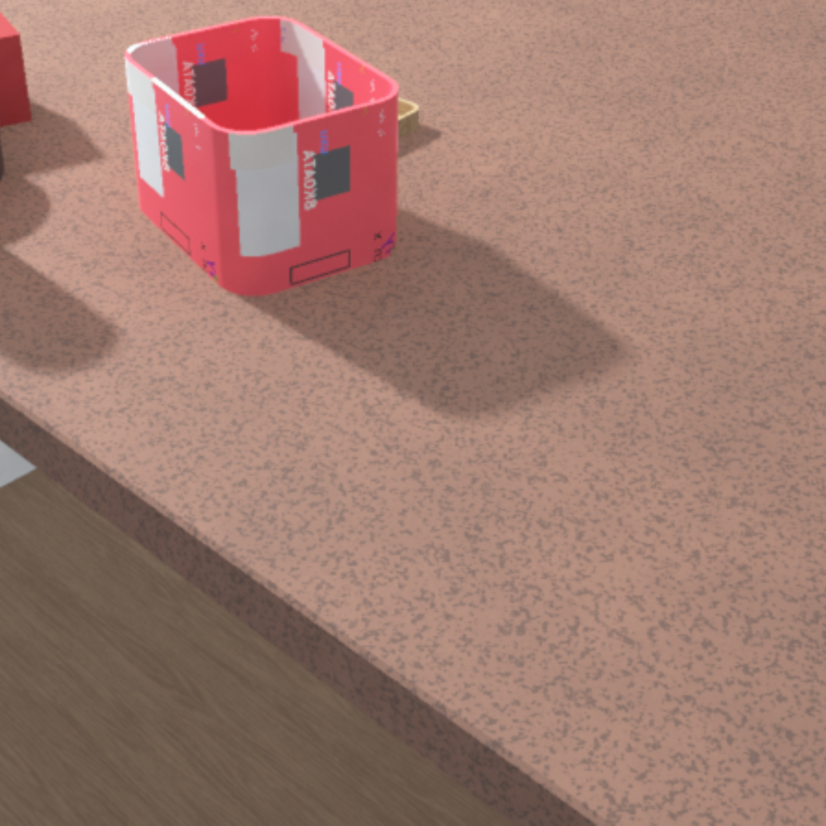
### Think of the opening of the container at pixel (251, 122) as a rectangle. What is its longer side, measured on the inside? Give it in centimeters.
11.9

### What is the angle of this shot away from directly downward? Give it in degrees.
54

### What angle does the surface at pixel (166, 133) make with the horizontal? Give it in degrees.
90

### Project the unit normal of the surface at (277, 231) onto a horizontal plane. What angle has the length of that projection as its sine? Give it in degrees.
90

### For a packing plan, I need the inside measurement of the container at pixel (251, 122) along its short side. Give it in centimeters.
8.9

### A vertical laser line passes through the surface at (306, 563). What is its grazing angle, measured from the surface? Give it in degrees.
90

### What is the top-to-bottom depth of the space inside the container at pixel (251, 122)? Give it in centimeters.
7.8

